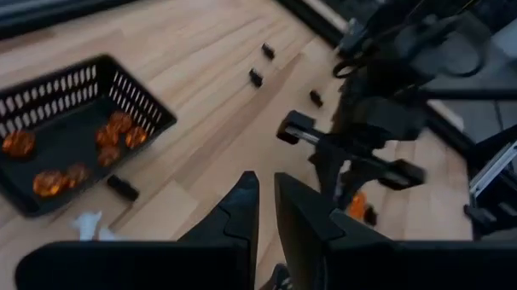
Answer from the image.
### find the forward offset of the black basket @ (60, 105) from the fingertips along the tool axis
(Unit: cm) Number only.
18.5

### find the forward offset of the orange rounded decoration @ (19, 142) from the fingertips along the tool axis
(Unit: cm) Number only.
14.2

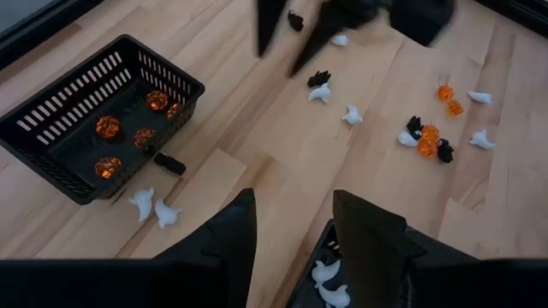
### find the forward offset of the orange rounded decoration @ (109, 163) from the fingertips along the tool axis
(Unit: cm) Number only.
16.6

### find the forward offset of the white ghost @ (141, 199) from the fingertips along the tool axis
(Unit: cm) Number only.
14.8

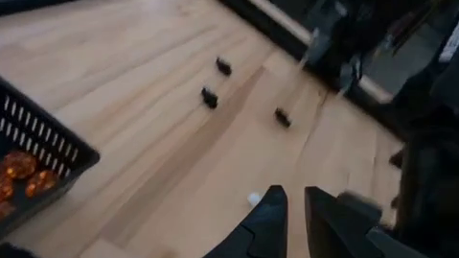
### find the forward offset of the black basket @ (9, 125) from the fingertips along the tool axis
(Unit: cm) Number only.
15.3

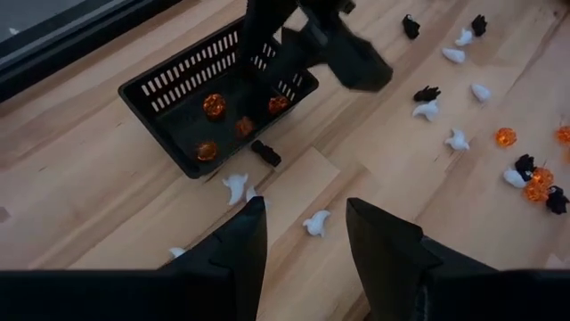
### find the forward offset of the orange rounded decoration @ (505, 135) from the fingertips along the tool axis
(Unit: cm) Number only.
25.9

